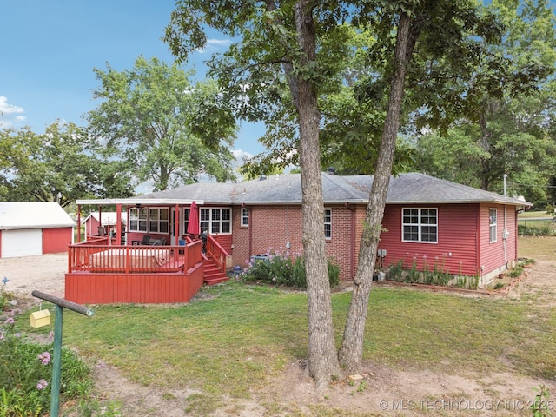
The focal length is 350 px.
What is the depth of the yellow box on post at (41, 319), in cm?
313.5
